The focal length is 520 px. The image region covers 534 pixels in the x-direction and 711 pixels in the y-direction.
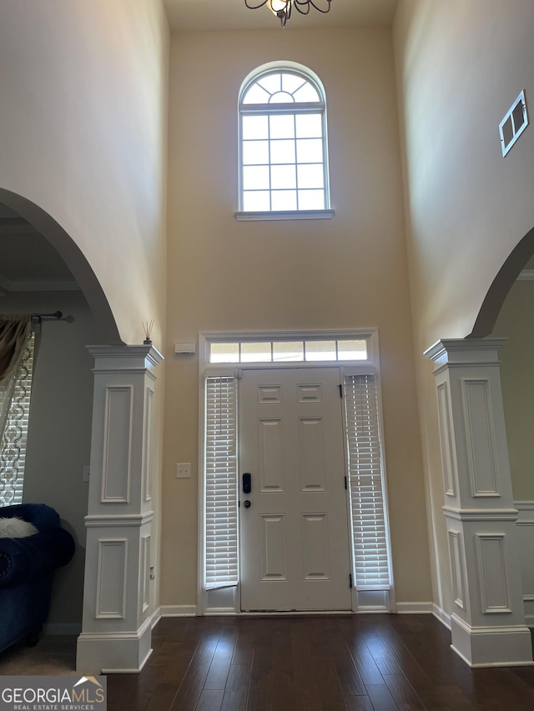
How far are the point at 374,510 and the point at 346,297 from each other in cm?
194

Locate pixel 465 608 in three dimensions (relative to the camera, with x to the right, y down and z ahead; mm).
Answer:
(1266, 1609, 3301)

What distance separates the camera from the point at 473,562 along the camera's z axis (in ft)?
10.9

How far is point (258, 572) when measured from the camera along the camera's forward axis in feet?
14.4

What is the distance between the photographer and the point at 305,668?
125 inches

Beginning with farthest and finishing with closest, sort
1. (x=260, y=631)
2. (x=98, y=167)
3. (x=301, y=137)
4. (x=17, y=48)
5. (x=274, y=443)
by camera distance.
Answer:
(x=301, y=137)
(x=274, y=443)
(x=260, y=631)
(x=98, y=167)
(x=17, y=48)

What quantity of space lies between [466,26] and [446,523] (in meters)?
3.40

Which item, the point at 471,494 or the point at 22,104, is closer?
the point at 22,104

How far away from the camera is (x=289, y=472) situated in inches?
179

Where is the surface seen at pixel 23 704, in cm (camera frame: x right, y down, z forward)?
(-111, 159, 236)

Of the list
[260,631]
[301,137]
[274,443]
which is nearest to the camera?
[260,631]

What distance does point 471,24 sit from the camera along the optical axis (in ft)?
11.0

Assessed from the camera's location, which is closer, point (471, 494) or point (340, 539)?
point (471, 494)

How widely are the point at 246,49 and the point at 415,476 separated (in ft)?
15.2

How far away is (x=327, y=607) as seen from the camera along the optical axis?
14.2 ft

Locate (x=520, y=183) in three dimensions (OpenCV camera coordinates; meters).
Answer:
(1.33, -0.91, 2.73)

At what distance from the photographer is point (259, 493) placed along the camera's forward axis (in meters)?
4.51

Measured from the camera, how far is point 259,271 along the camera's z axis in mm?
4957

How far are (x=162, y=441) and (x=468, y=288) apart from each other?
2.83 metres

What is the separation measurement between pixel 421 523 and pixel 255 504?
144cm

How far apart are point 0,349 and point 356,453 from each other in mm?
3129

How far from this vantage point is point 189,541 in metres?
4.49

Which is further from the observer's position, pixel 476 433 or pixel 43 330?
pixel 43 330
